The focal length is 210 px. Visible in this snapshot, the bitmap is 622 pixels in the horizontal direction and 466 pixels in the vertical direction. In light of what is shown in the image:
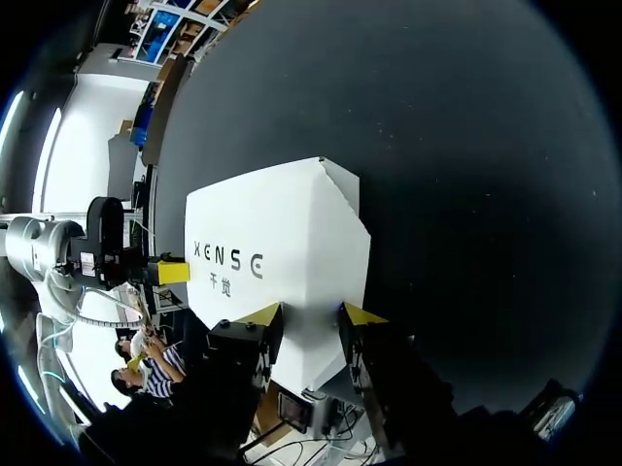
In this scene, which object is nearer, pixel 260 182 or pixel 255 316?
pixel 255 316

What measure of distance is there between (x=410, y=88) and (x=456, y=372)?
185mm

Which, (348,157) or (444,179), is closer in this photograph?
(444,179)

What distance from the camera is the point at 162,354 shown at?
3.119 feet

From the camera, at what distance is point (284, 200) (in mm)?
109

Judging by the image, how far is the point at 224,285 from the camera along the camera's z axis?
14.8 centimetres

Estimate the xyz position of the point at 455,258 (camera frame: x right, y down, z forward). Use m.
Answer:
(0.076, 0.013, 0.091)

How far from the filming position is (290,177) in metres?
0.109

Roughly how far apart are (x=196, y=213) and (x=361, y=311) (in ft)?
0.590

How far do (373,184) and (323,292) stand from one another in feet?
0.232

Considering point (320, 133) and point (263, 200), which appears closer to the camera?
point (263, 200)

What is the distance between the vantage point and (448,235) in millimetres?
93

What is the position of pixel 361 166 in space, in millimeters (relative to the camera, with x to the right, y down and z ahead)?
(31, -43, 125)

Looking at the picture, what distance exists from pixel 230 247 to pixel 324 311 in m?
0.081

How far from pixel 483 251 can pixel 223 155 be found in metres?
0.279

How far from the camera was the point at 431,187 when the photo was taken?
0.323 ft

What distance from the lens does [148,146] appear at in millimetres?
1158

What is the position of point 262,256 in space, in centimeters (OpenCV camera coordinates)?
(-3.0, 1.4, 11.8)

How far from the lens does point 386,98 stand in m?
0.111

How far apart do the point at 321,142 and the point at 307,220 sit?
0.075 m

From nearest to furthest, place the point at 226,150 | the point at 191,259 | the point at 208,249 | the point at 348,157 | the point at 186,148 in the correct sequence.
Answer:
the point at 348,157 < the point at 208,249 < the point at 191,259 < the point at 226,150 < the point at 186,148

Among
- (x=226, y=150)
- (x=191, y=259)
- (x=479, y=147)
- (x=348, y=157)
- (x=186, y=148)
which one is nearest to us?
(x=479, y=147)

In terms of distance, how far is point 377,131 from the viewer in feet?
0.383
